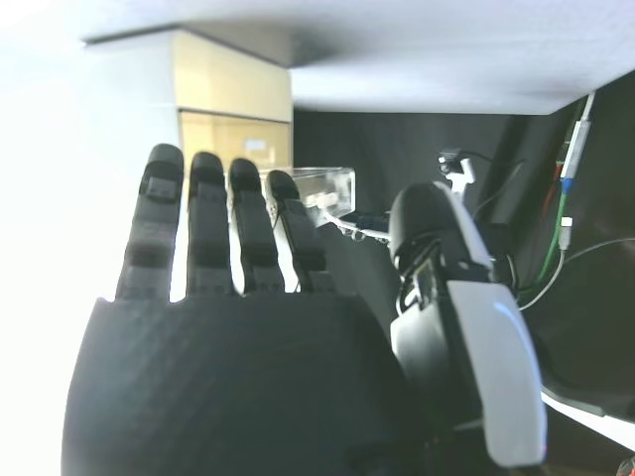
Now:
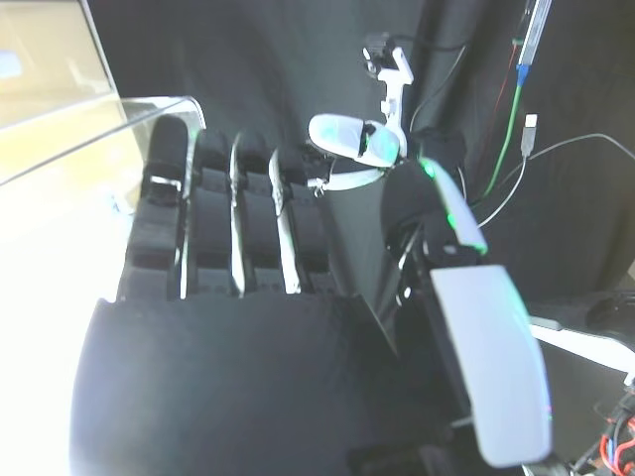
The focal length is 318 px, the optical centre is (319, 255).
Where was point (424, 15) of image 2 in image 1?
[501, 142]
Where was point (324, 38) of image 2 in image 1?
[418, 154]
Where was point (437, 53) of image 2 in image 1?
[512, 171]
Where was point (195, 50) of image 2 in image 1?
[320, 154]
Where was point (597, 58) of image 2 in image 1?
out of view
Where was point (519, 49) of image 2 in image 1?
[561, 166]
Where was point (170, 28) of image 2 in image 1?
[305, 138]
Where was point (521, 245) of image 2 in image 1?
[602, 362]
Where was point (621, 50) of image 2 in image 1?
out of view
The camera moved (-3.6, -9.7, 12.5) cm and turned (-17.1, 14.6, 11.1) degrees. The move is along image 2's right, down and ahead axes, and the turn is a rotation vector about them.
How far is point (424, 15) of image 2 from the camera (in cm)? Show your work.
In image 1: (501, 142)
Lens distortion: too large to triangulate
Depth ≈ 67.5 cm
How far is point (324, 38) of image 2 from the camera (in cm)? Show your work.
In image 1: (418, 154)
Lens distortion: too large to triangulate
Depth ≈ 72.8 cm
